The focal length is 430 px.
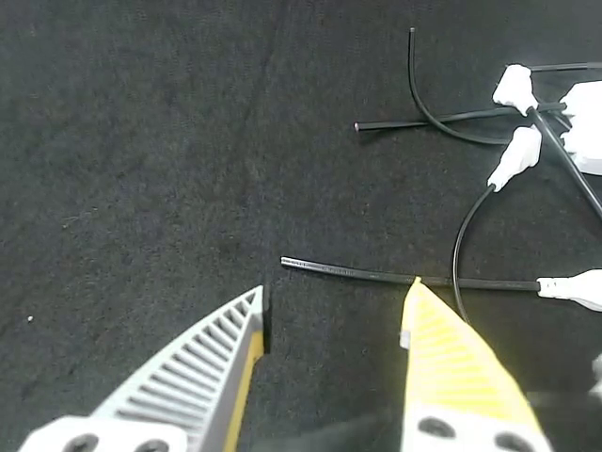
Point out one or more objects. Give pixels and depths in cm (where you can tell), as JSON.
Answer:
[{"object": "black cable", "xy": [376, 275]}, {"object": "plugs", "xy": [515, 88], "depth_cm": 25.9}]

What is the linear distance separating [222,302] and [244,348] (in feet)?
0.362

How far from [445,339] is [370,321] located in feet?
0.351

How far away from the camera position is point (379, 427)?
18.7 centimetres

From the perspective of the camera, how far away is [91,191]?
24.1 centimetres

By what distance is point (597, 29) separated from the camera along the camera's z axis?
1.020ft

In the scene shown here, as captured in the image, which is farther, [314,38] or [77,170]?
[314,38]

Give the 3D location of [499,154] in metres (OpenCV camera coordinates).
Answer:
(0.125, -0.039, 0.257)

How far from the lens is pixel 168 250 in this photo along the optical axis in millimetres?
225

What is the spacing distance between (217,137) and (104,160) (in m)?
0.067

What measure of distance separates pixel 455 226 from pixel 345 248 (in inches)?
2.45

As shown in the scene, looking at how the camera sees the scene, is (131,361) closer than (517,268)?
Yes

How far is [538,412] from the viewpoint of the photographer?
0.191m

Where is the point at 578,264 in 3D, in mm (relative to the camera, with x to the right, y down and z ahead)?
(150, 22, 224)

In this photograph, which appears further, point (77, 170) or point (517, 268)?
point (77, 170)

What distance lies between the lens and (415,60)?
292 millimetres

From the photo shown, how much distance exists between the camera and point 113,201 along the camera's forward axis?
0.238 m

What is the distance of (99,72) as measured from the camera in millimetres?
283
